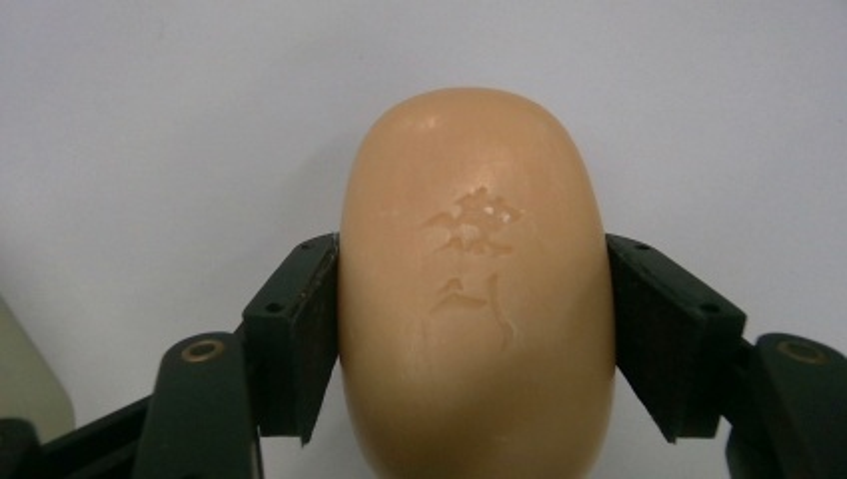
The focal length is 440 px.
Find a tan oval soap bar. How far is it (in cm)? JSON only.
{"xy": [478, 324], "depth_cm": 7.3}
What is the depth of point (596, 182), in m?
0.147
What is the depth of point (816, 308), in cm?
13.4
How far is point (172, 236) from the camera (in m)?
0.146
